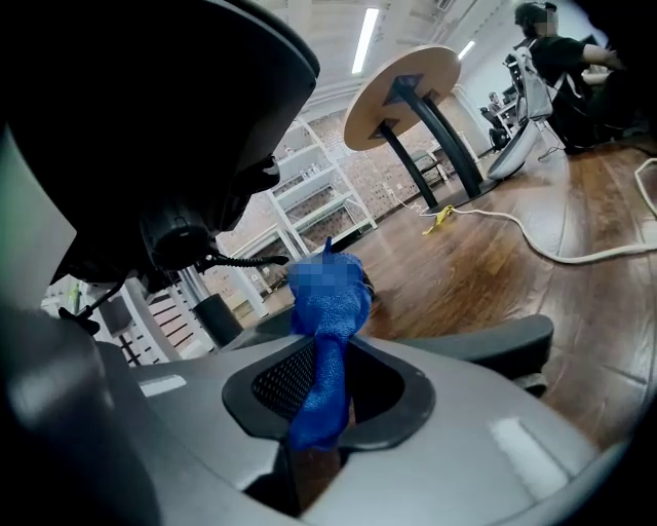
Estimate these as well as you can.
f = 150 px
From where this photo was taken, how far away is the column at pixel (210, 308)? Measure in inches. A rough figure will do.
That's 7 inches.
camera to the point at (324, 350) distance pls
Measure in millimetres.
Roughly 95 millimetres.
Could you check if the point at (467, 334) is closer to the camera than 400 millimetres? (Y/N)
Y
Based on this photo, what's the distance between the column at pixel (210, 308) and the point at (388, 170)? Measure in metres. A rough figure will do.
Approximately 3.29 metres.
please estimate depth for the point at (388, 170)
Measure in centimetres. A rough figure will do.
It's 264 centimetres away.
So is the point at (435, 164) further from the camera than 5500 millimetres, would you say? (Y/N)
N
